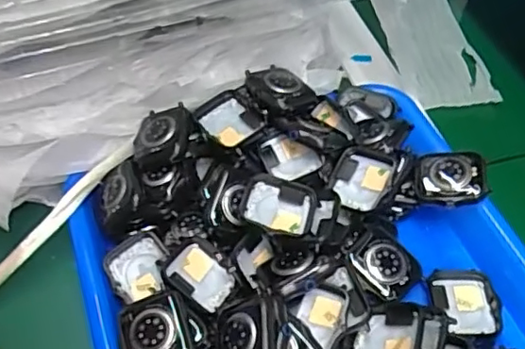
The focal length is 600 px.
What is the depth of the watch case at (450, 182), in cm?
37.5
